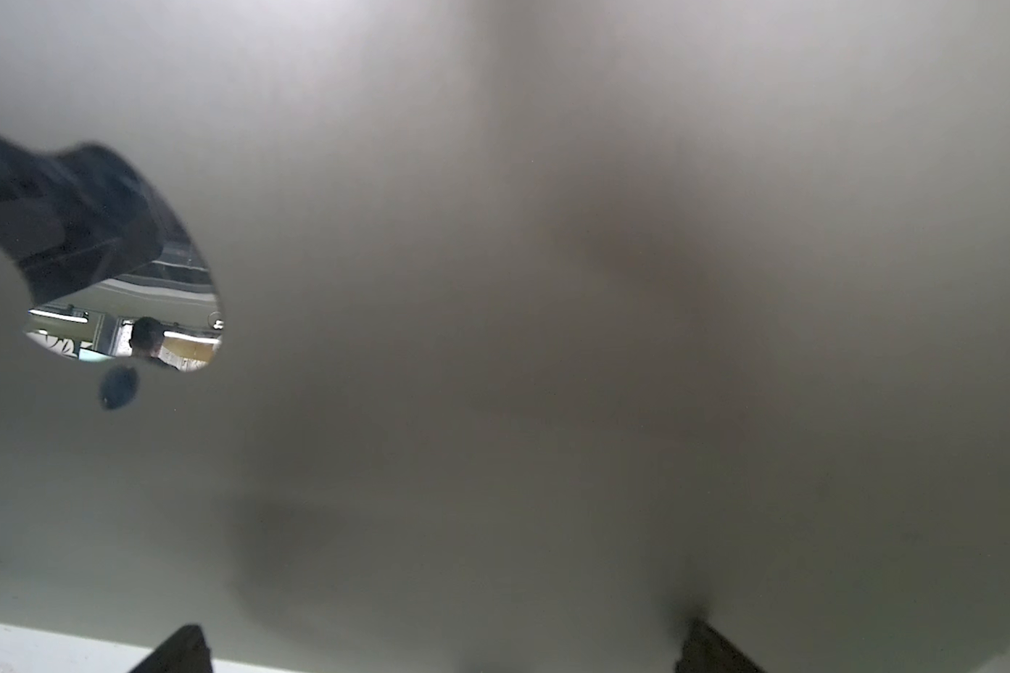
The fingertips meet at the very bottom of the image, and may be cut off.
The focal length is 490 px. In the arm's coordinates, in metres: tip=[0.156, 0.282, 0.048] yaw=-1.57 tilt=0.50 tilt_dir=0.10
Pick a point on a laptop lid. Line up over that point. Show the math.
Laptop lid: at (575, 320)
Spot straight below the gripper: (449, 624)
Error right in the picture ≈ 0.017 m
Error up in the picture ≈ 0.056 m
Picture right, in the arm's axes = (cos(yaw), sin(yaw)) = (cos(-1.57), sin(-1.57)) = (0.001, -1.000)
Picture up, in the arm's axes = (-sin(yaw), cos(yaw)) = (1.000, 0.001)
Move = error right × picture right + error up × picture up = 0.017 × (0.001, -1.000) + 0.056 × (1.000, 0.001) = (0.056, -0.017) m
New position = tip + move = (0.156, 0.282) + (0.056, -0.017) = (0.212, 0.265) m
Distance to move = √(0.056² + (-0.017)²) = 0.059 m
Lined up before moving (within 0.02 m)? 0.059 ≥ 0.02, so no
